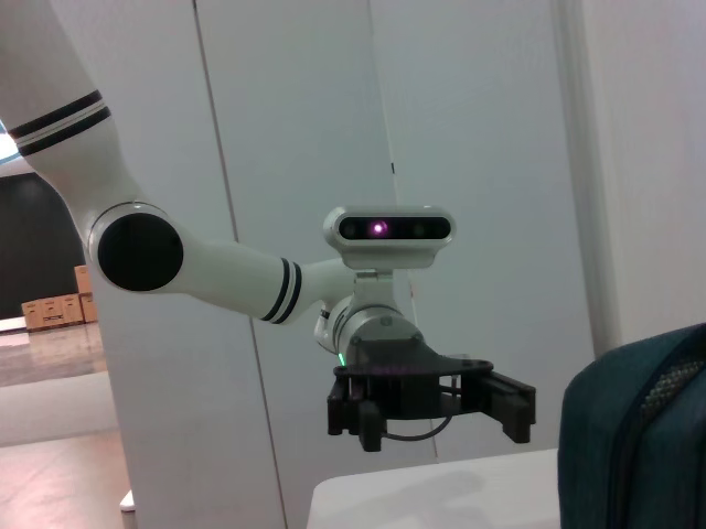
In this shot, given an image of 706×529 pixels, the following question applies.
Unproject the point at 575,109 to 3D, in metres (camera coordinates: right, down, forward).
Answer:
(0.430, -0.315, 1.345)

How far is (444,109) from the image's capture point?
1.415 meters

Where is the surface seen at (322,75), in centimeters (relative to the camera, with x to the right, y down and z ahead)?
(-8.3, -42.1, 147.2)

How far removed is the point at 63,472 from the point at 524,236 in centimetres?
223.4

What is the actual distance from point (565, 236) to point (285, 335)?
670 millimetres

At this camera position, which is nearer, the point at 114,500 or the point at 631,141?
the point at 631,141

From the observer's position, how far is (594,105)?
1289 millimetres

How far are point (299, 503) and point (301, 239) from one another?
0.647 meters

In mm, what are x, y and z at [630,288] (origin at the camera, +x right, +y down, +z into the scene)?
(492, 39, 1227)

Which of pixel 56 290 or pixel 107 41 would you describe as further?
pixel 56 290

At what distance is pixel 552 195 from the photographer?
1.368 meters

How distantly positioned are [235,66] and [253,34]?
0.260ft

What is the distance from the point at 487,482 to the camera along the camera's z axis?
725mm

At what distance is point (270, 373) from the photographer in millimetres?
1596

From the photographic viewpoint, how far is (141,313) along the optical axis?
160.4cm

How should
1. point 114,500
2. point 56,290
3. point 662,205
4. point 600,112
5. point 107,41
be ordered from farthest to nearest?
point 56,290 > point 114,500 > point 107,41 > point 600,112 > point 662,205

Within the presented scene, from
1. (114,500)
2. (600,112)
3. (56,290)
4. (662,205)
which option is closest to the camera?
(662,205)

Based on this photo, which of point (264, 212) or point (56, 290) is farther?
point (56, 290)

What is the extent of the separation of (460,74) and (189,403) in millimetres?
988

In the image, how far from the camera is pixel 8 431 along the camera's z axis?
3.291m

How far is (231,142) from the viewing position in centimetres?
151.6

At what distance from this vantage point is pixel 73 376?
416.3cm

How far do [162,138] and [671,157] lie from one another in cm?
106.5
